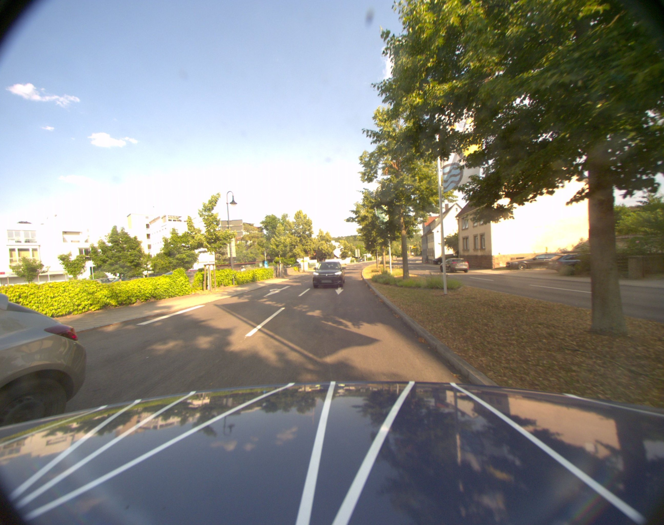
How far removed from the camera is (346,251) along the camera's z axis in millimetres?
69997

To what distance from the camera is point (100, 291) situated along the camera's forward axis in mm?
8359

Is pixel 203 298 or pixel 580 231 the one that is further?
pixel 580 231

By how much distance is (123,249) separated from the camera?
80.4 feet

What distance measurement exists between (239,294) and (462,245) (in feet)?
102

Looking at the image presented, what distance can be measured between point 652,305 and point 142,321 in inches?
628

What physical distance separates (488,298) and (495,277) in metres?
12.6

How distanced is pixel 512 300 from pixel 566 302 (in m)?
1.89

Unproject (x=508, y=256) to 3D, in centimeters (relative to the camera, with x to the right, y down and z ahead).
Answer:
(1825, -93, 2434)

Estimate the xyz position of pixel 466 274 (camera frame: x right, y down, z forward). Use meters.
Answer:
(12.70, 0.90, 22.25)

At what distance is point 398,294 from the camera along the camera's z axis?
10413 mm

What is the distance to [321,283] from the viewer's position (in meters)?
13.8

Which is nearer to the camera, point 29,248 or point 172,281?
point 172,281

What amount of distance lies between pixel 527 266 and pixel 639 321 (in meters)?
19.5

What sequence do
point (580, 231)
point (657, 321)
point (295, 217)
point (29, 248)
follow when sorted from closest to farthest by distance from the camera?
point (657, 321), point (580, 231), point (295, 217), point (29, 248)

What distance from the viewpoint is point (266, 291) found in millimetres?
14430

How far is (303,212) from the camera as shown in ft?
119

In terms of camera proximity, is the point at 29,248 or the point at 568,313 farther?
the point at 29,248

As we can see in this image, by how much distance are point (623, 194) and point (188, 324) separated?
9.20 metres

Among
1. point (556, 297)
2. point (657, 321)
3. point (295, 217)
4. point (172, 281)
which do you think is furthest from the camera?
point (295, 217)

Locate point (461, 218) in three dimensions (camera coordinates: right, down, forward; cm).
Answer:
(1802, -649, 3275)

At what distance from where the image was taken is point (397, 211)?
560 inches

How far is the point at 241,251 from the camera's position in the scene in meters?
79.5
